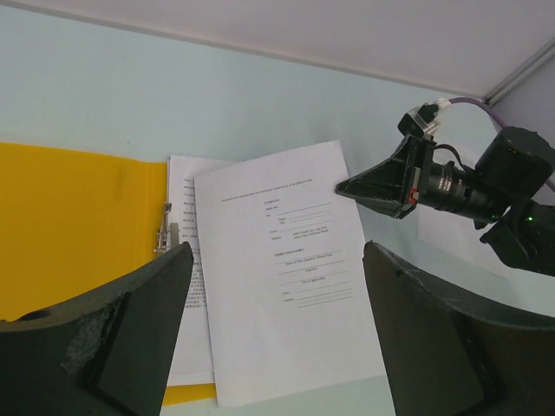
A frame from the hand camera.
Along the gripper's pointing direction, the metal clip at (165,230) lies ahead of the fingertips by 7.2 in.
Along the gripper's pointing direction, the top sheet at (290,269) lies ahead of the fingertips by 5.3 in.
For the fingers to line up with the top sheet at (290,269), the hand should shift 0.6 in right.
To line up with the metal clip at (165,230), the gripper must shift left.
